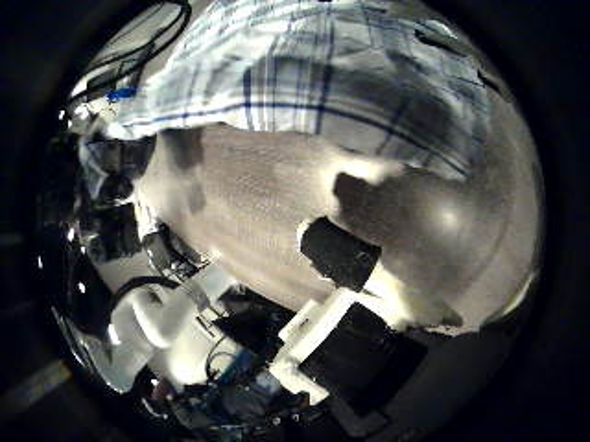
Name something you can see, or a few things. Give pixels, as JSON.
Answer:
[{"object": "cloth", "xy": [314, 83]}]

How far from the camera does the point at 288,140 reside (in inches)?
4.52

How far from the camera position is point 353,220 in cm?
11.6

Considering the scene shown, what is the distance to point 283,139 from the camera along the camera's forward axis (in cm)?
11.6

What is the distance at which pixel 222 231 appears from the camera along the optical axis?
8.32 inches

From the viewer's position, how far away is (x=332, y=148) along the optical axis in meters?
0.102

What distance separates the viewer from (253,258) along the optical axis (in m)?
0.200

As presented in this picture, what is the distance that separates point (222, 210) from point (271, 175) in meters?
0.104

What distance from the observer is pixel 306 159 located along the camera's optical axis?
0.376ft

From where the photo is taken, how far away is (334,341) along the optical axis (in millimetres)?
275

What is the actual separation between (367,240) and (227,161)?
17.6 cm

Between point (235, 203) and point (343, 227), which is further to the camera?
point (235, 203)

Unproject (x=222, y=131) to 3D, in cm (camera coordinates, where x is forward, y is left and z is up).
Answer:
(14.2, 8.2, 10.4)

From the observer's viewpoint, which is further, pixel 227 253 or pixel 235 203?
pixel 227 253

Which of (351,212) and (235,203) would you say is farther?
(235,203)

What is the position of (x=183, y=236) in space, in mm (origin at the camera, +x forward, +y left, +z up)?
(316, 288, -52)

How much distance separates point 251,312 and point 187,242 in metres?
0.395

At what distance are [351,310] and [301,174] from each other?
0.183 m
